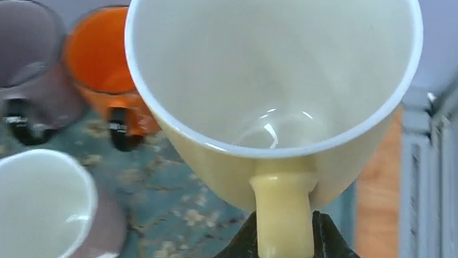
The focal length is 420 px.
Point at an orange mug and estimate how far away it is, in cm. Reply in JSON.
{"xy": [94, 43], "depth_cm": 36.5}
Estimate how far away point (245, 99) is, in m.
0.17
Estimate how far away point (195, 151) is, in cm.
10.7
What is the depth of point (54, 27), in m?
0.34
